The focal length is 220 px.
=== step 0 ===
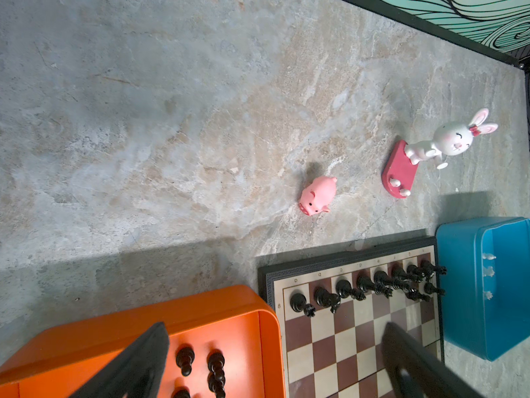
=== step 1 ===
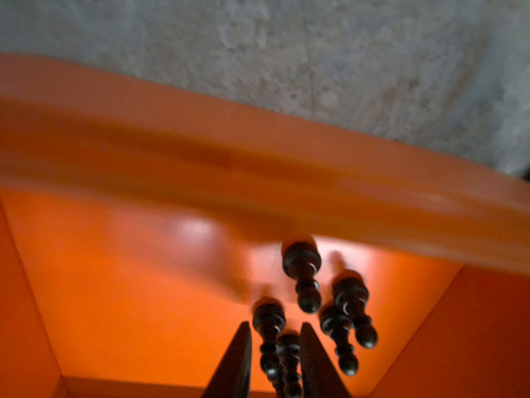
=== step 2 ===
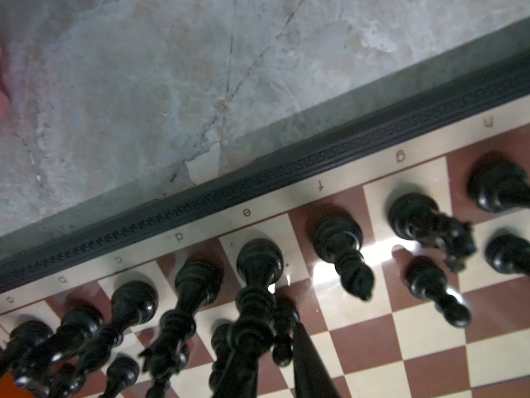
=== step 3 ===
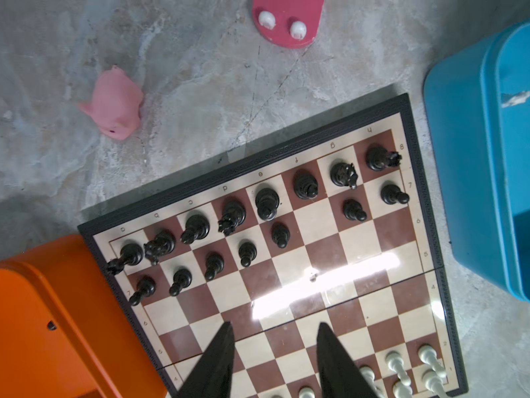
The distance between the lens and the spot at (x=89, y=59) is 0.186 m.
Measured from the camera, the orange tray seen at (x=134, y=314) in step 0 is 0.184 m away.
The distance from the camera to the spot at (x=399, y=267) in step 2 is 0.095 m.
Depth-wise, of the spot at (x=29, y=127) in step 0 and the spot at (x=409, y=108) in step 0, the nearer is the spot at (x=29, y=127) in step 0.
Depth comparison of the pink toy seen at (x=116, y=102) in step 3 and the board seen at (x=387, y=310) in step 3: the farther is the board.
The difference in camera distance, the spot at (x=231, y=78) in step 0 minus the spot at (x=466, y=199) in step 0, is -0.157 m.
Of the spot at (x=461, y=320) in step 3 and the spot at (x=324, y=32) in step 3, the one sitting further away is the spot at (x=461, y=320) in step 3.
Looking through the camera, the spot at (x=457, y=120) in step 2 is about 0.077 m away.
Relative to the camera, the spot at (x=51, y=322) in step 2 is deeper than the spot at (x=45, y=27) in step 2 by 0.025 m.
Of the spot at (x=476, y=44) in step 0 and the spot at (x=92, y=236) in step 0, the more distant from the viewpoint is the spot at (x=476, y=44) in step 0.
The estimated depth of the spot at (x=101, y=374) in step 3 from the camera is 0.176 m.
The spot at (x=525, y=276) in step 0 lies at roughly 0.375 m from the camera.
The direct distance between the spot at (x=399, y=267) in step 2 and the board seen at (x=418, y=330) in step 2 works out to 0.037 m.
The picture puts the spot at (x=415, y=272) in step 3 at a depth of 0.196 m.
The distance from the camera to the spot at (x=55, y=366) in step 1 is 0.120 m.
